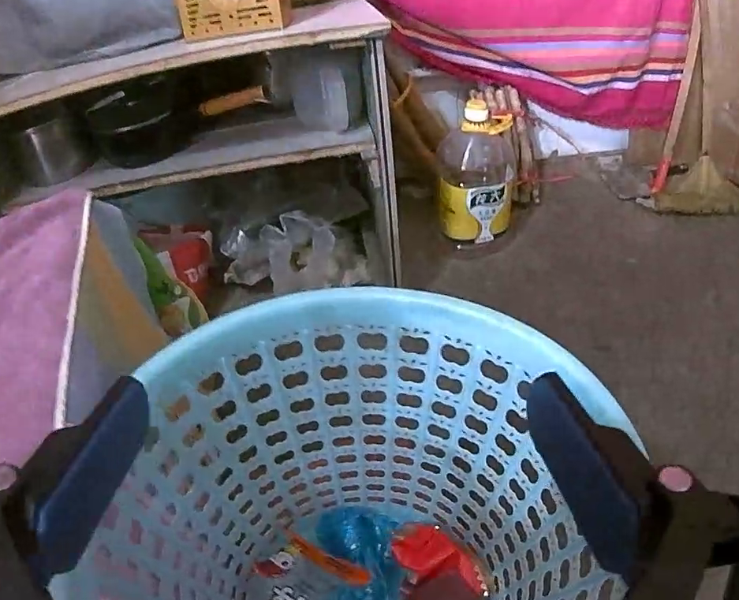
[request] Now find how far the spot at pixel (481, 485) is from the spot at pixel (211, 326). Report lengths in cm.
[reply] Taking depth into account, the spot at pixel (211, 326) and the spot at pixel (481, 485) are 20.1 cm apart.
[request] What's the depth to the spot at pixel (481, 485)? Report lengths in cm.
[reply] The range from the camera to the spot at pixel (481, 485) is 30.2 cm.
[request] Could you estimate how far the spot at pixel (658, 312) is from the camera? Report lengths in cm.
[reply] Looking through the camera, the spot at pixel (658, 312) is about 88.9 cm away.
